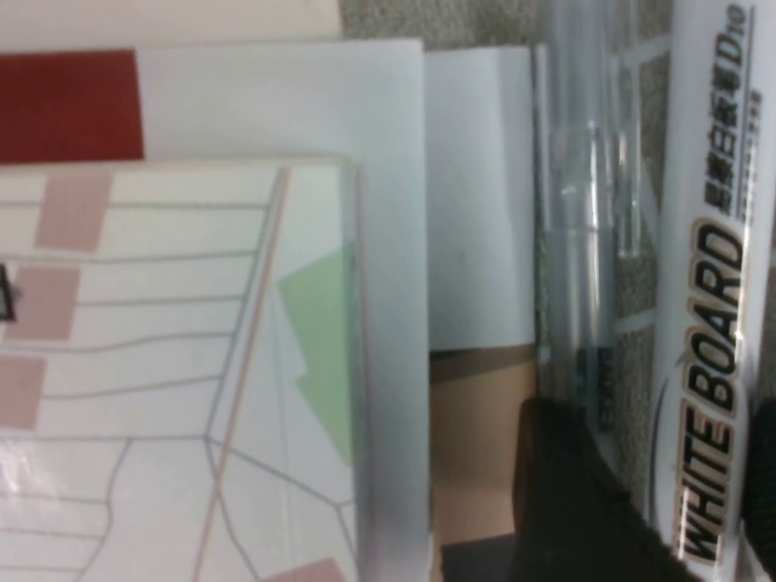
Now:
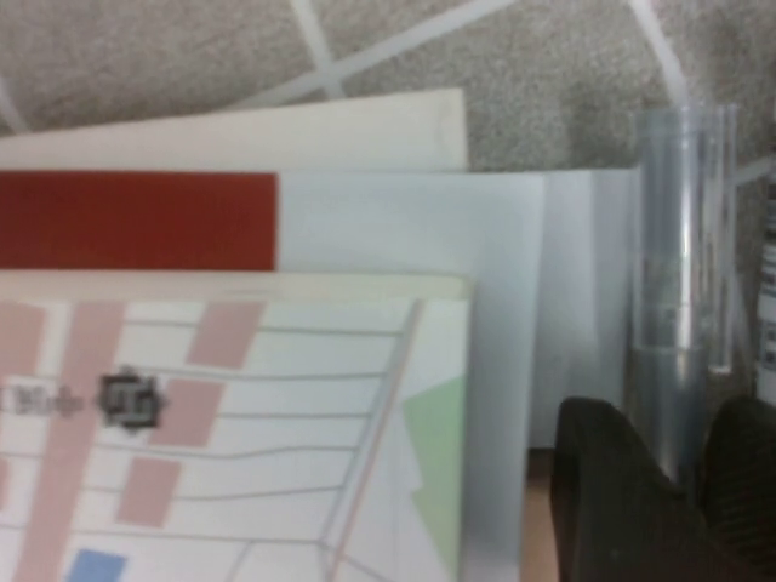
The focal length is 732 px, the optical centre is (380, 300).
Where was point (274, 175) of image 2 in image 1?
[131, 51]
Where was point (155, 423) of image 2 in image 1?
[11, 316]
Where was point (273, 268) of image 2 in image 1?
[141, 154]
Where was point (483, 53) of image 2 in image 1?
out of view
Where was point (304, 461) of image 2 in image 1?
[179, 350]
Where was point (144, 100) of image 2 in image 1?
out of view
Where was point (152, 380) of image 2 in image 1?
[2, 268]
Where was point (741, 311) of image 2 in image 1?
[650, 192]
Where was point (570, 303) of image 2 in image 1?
[474, 194]
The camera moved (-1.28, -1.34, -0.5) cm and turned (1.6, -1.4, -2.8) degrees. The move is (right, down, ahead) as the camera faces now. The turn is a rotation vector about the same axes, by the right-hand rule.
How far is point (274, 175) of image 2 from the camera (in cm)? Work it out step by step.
Match in image 1: (131, 51)
Lens distortion: small
With the camera's turn undone = (131, 51) rotated by (-1.6, 1.4, 2.8) degrees = (165, 64)
Parallax in y = 64 - 175 = -111 px
Pixels from centre = 64 - 300 = -236 px
Depth = (focal length * move down - pixels from centre * move ahead) / parallax = (732 * (-1.34) - (-236) * (-0.5)) / (-111) = (-980.88 - 118) / (-111) = -1098.88 / (-111) = 9.9 cm
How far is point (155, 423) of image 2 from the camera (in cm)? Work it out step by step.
Match in image 1: (11, 316)
Lens distortion: small
With the camera's turn undone = (11, 316) rotated by (-1.6, 1.4, 2.8) degrees = (32, 319)
Parallax in x = 32 - 155 = -123 px
Pixels from centre = 32 - 380 = -348 px
Depth = (focal length * move right - pixels from centre * move ahead) / parallax = (732 * (-1.28) - (-348) * (-0.5)) / (-123) = (-936.96 - 174) / (-123) = -1110.96 / (-123) = 9.0 cm
